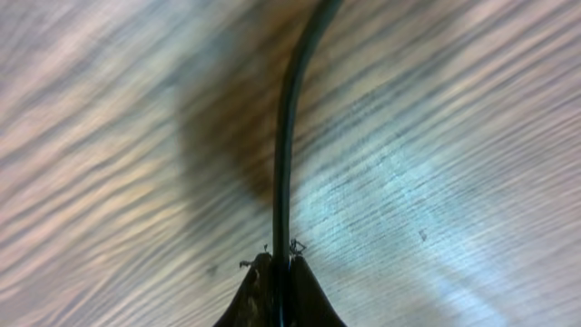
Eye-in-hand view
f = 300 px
Query: Can you estimate how far the surface at <23, 45> is from the surface at <349, 171> (centimetres)? No need to be exact.
Result: approx. 11 centimetres
Query: What depth would a depth sensor at the camera report for the surface at <349, 171> (centimetres)? No need to be exact.
Result: approx. 10 centimetres
Query: Distance, the surface at <425, 175> to the surface at <33, 169> (centimetres)? No need to be exact.
Result: approx. 14 centimetres
Query: Guess how far the surface at <425, 175> is from the lens. Measure in centimetres. No need to be exact.
Result: approx. 10 centimetres
